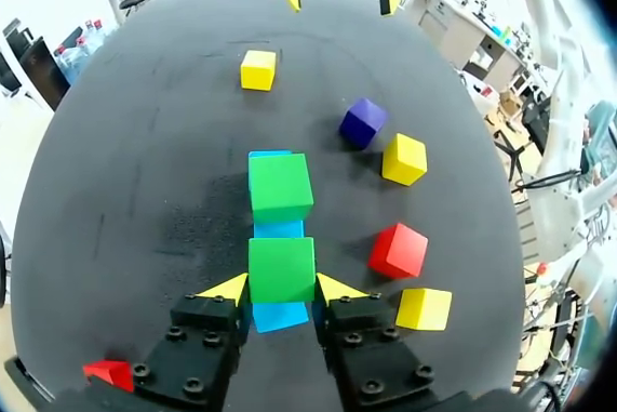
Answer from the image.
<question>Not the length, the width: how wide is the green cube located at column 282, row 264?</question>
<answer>3.0 cm</answer>
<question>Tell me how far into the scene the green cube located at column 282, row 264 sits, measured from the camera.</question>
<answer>9.9 cm</answer>
